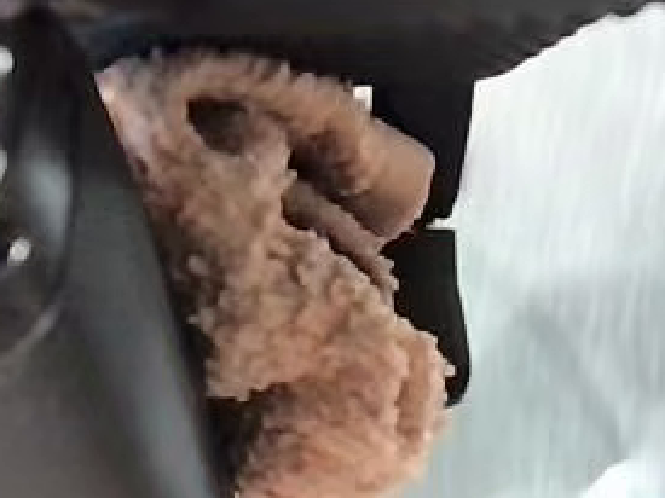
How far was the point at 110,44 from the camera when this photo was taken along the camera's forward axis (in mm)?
72

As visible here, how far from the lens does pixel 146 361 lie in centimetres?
6.6

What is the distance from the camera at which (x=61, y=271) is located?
0.05 meters

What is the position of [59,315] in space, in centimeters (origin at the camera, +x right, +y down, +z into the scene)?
(-2.1, 0.5, 5.4)

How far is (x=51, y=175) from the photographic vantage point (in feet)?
0.18

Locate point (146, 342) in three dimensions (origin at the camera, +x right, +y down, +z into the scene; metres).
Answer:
(-0.018, 0.009, 0.066)

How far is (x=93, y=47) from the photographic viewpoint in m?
0.07

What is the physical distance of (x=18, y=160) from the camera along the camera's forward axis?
51 millimetres

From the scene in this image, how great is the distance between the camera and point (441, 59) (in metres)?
0.08

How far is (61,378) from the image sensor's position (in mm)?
57

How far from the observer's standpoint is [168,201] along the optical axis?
7.3cm
